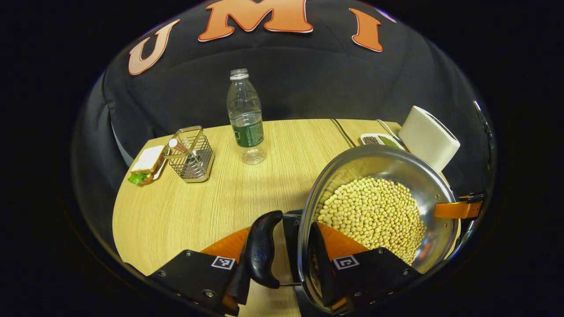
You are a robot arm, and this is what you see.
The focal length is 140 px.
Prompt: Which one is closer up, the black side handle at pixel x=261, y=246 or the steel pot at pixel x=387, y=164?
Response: black side handle

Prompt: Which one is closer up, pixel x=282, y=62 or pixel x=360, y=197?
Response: pixel x=360, y=197

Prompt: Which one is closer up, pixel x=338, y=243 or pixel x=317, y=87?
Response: pixel x=338, y=243

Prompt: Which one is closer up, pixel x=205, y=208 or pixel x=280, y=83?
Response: pixel x=205, y=208

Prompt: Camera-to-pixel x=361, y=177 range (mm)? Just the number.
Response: 199

